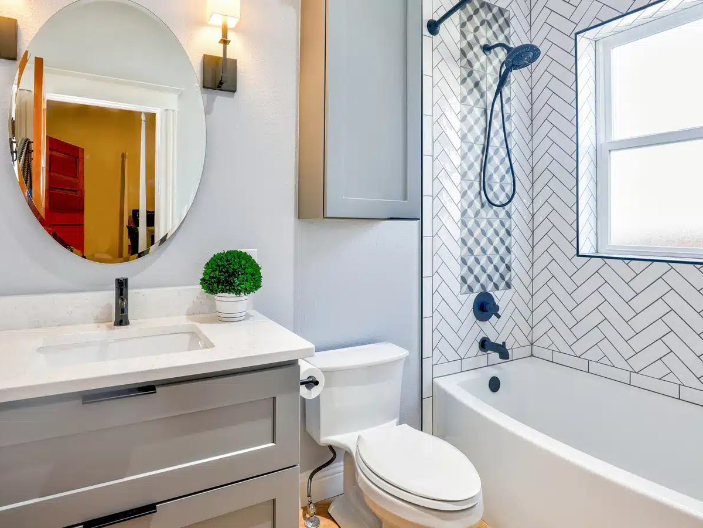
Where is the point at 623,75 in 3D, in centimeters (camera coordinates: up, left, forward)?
(97, -139, 233)

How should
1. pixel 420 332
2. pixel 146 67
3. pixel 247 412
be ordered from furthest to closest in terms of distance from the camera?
pixel 420 332, pixel 146 67, pixel 247 412

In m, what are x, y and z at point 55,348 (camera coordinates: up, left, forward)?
(-0.24, 0.85, 1.19)

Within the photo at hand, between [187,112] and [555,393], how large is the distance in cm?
219

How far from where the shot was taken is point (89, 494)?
2.96ft

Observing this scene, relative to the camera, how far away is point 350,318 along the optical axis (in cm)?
195

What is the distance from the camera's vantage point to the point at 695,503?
1.27 m

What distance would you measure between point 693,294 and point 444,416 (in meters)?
1.17

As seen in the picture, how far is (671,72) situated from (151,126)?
2.33 m

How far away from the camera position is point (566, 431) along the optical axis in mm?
2221

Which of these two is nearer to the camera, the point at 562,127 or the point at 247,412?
the point at 247,412

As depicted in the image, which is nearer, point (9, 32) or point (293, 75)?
point (9, 32)

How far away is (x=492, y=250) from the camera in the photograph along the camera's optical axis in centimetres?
240

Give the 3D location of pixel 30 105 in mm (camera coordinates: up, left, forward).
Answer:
(489, 992, 1272)

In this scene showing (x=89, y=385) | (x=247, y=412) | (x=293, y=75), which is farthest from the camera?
(x=293, y=75)

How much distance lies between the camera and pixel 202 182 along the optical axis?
5.15ft

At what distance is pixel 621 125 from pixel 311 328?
6.25 ft

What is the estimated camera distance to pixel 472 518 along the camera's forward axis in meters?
1.30

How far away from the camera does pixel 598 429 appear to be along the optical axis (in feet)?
6.97

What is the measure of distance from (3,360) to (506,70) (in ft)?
7.56

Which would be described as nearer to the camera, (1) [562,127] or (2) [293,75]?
(2) [293,75]

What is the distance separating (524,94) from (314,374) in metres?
2.05

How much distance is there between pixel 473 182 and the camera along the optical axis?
2.31 metres
